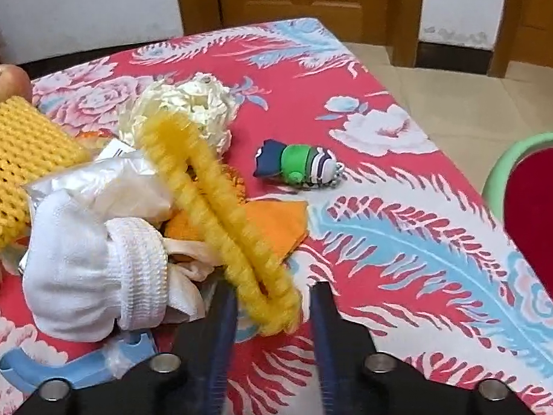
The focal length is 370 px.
### Is the small toy at column 300, row 165's width under 0.4 in? (yes/no)
No

### What is the real-world size of the small toy at column 300, row 165 at its longest? I need it in inches. Answer in a sentence.
The overall length of the small toy at column 300, row 165 works out to 2 in.

